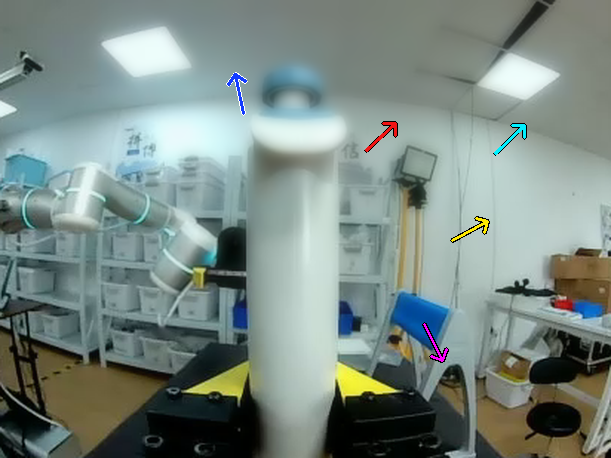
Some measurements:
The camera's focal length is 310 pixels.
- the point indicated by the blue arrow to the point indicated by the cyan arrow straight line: 10.2 ft.
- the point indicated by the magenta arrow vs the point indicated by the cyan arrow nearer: The point indicated by the magenta arrow.
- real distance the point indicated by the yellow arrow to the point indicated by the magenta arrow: 9.5 ft.
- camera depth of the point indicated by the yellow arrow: 9.1 ft.
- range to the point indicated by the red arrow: 9.3 ft.
